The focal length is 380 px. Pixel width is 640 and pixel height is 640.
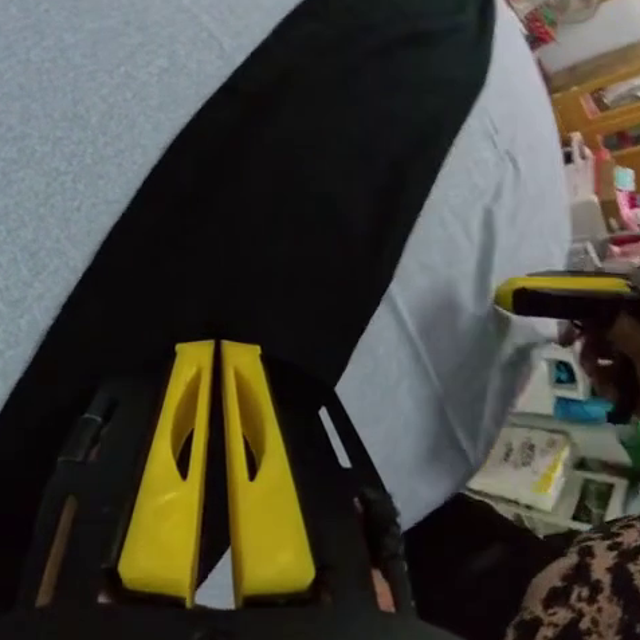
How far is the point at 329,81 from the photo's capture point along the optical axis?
35.0cm

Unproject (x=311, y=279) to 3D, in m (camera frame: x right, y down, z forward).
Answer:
(-0.006, -0.033, 0.313)

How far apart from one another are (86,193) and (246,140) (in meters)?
0.13

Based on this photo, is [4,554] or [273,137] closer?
[4,554]

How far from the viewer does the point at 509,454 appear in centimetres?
199.7

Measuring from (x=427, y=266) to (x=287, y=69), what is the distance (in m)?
0.24

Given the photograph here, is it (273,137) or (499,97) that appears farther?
(499,97)

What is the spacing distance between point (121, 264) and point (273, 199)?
13.2 cm

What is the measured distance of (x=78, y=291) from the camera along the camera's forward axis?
0.664ft

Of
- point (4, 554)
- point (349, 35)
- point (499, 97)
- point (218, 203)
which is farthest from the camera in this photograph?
point (499, 97)

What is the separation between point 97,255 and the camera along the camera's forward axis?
21.2 cm

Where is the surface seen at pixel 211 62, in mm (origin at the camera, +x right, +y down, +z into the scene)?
(-78, -222, 275)

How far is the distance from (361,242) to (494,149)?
1.266ft

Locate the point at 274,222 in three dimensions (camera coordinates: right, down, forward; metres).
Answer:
(-0.034, -0.077, 0.294)

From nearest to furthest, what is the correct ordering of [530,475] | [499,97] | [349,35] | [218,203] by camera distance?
1. [218,203]
2. [349,35]
3. [499,97]
4. [530,475]

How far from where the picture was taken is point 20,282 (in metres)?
0.18

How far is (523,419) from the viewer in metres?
2.05

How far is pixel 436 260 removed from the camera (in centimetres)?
42.6

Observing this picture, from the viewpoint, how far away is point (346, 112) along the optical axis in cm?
35.8

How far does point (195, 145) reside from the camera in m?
0.26

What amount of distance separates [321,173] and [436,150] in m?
0.20

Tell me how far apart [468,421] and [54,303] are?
474 millimetres
